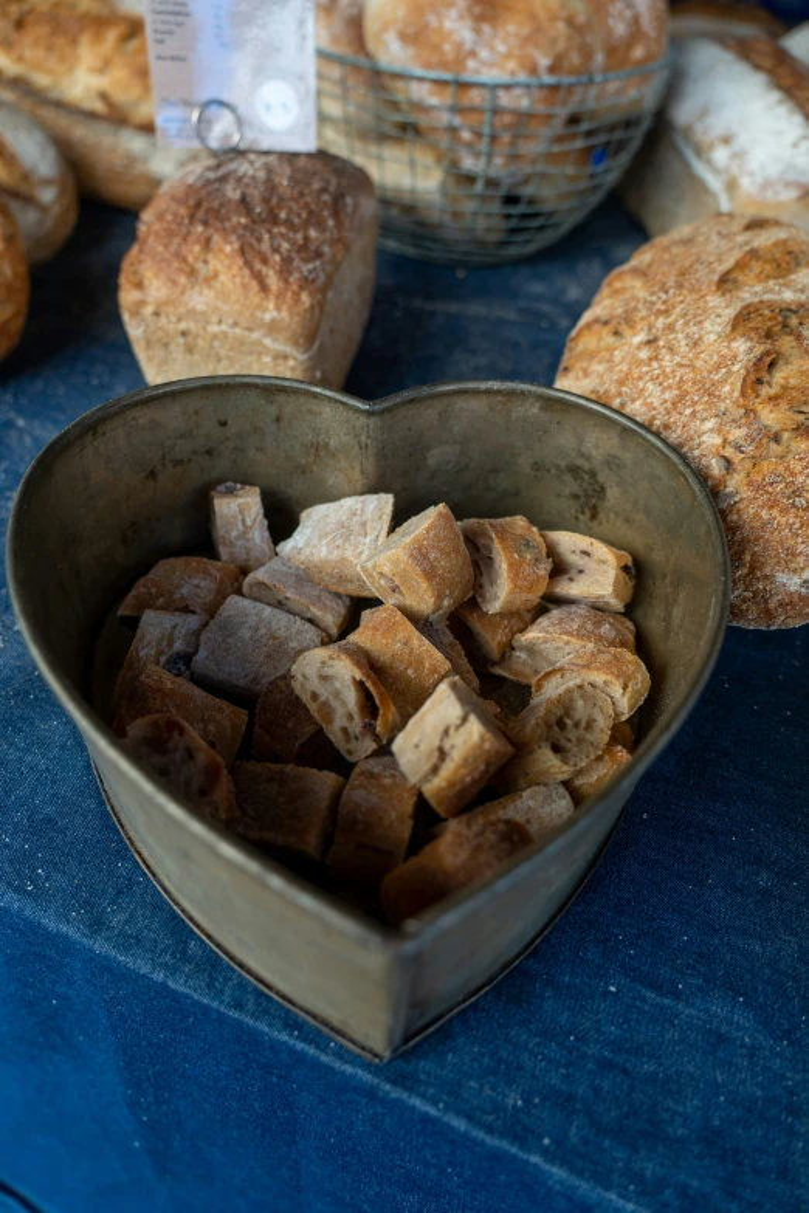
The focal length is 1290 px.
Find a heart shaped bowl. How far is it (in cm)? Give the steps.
Pixel: (332, 457)
Edges: (301, 383), (437, 1021)
Size in the image = sqrt((437 - 301)^2 + (1021 - 383)^2) = 652 px
Actual size ≈ 23.0 cm
Depth = focal length * actual size / size in the image = 1290 * 23.0 / 652 = 45.5 cm
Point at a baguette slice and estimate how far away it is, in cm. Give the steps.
Pixel: (450, 866)
Edges: (383, 903), (524, 826)
Size in the image = sqrt((524 - 383)^2 + (903 - 826)^2) = 161 px
Actual size ≈ 4.7 cm
Depth = focal length * actual size / size in the image = 1290 * 4.7 / 161 = 37.7 cm
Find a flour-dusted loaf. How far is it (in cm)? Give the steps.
Pixel: (253, 270)
Edges: (126, 326), (374, 214)
Size in the image = sqrt((374 - 126)^2 + (326 - 214)^2) = 272 px
Actual size ≈ 11.7 cm
Depth = focal length * actual size / size in the image = 1290 * 11.7 / 272 = 55.5 cm
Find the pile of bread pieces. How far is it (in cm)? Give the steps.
Pixel: (382, 688)
Edges: (117, 679), (642, 697)
Size in the image = sqrt((642 - 117)^2 + (697 - 679)^2) = 525 px
Actual size ≈ 17.4 cm
Depth = focal length * actual size / size in the image = 1290 * 17.4 / 525 = 42.8 cm
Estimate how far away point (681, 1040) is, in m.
0.412
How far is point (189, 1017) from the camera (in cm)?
41.6
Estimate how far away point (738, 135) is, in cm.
65.1
